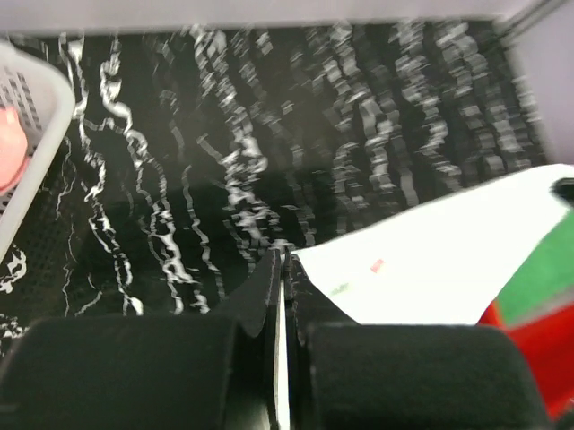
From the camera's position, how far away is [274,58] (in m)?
0.504

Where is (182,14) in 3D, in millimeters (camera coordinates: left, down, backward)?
(137, -264, -448)

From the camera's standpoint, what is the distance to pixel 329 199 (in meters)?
0.488

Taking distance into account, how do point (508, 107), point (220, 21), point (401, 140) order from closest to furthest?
1. point (220, 21)
2. point (401, 140)
3. point (508, 107)

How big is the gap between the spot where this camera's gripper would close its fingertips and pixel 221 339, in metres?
0.114

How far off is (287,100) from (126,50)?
21.5cm

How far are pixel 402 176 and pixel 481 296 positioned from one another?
1.232 ft

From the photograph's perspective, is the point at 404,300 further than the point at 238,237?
No

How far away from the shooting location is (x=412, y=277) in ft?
0.562

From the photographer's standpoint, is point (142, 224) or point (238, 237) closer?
point (142, 224)

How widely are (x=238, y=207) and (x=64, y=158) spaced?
0.203m

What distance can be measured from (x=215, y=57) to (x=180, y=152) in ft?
0.482

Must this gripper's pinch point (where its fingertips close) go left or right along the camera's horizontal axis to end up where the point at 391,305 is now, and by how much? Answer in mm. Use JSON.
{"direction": "right", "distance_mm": 51}

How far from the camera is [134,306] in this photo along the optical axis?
15.11 inches

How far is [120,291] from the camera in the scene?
1.252 feet

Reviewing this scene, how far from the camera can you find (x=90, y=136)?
0.402m

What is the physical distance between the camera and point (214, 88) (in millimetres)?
464

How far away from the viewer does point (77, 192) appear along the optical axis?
38.7 cm

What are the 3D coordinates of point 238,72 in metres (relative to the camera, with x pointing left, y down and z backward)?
(0.069, -0.202, -0.480)

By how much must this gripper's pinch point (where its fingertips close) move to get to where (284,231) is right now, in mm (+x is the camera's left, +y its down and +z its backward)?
(3, -2, -308)

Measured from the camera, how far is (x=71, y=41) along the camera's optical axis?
0.415 m

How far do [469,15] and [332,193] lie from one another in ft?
1.579

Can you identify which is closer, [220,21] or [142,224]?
[142,224]

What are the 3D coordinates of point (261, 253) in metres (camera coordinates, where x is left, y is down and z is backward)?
(0.034, 0.044, -0.442)

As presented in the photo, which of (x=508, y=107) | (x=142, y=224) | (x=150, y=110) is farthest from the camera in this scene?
(x=508, y=107)

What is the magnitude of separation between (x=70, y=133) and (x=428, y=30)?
0.597m

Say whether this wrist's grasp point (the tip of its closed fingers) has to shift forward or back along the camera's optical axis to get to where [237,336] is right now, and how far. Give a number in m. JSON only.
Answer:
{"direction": "back", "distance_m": 0.109}
